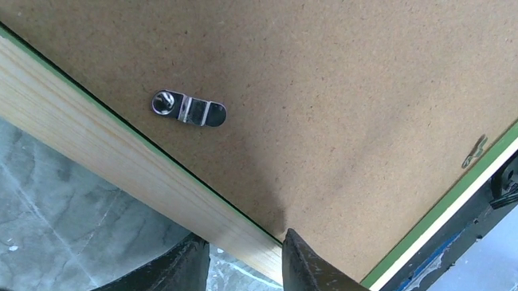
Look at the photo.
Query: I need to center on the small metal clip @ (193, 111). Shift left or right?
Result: left
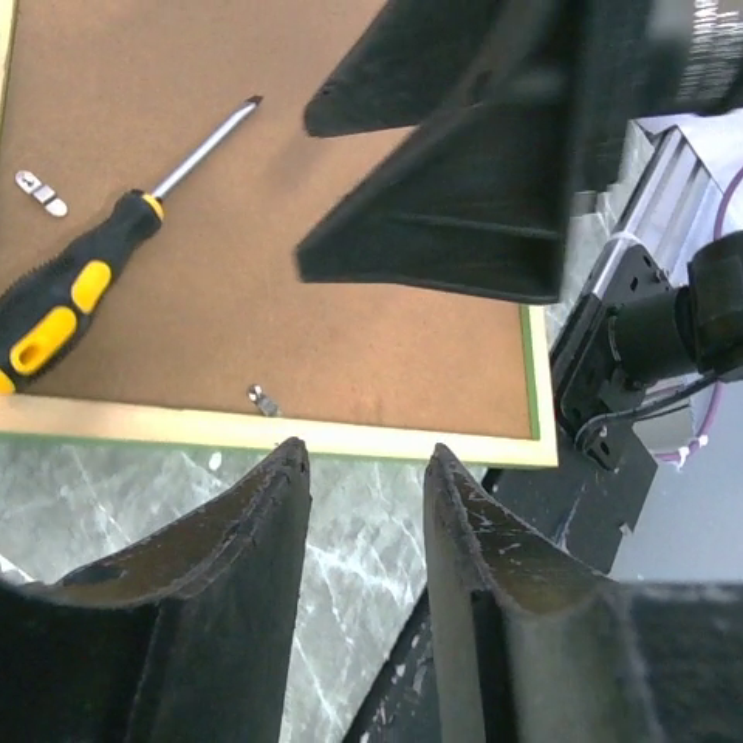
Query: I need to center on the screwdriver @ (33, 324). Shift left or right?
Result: left
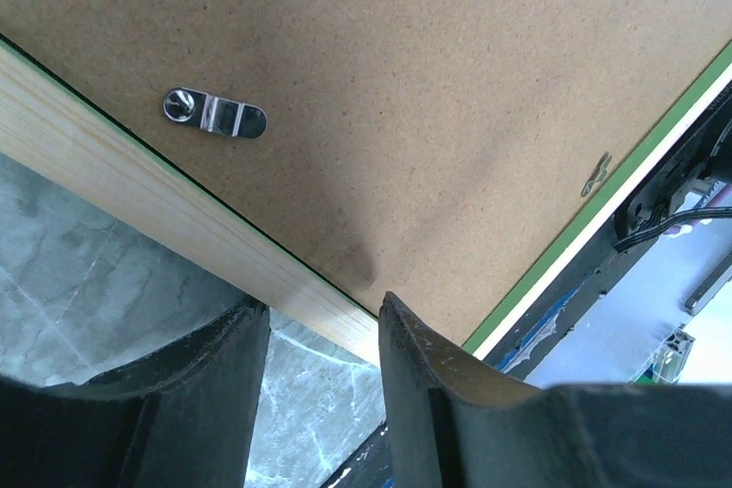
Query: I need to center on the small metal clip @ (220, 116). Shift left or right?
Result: left
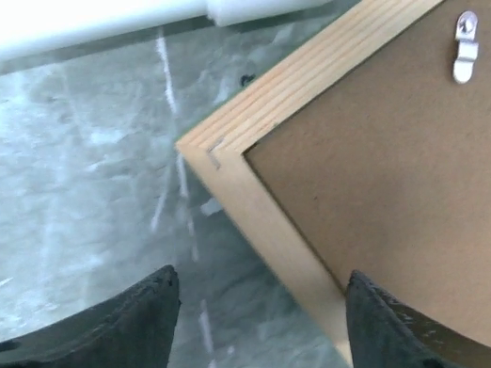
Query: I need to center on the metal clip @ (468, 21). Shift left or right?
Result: right
